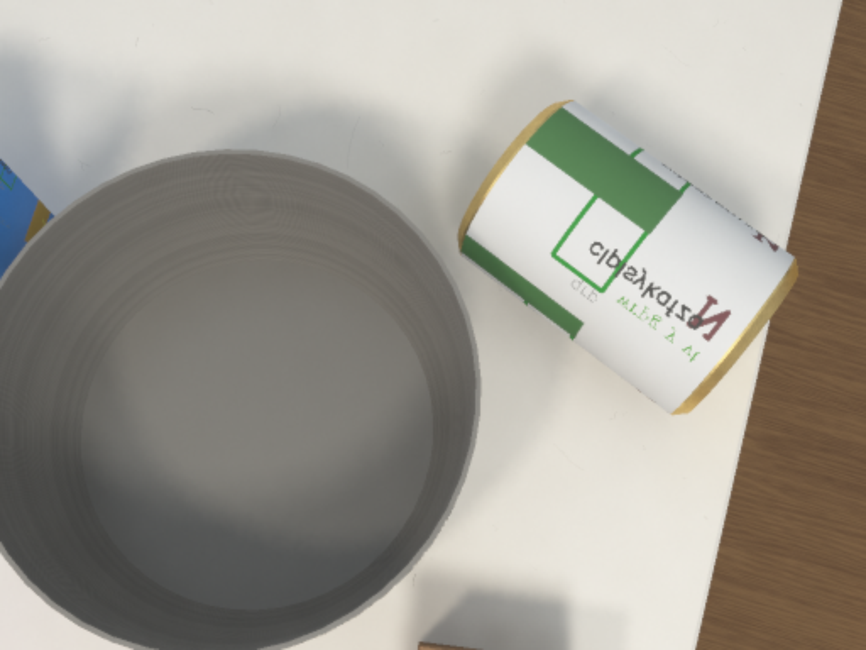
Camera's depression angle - 75 degrees
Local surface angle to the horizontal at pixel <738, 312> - 9 degrees
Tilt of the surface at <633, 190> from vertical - 77 degrees
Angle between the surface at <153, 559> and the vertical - 90 degrees
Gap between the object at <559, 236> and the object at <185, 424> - 19 mm
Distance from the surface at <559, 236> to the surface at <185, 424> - 167 mm
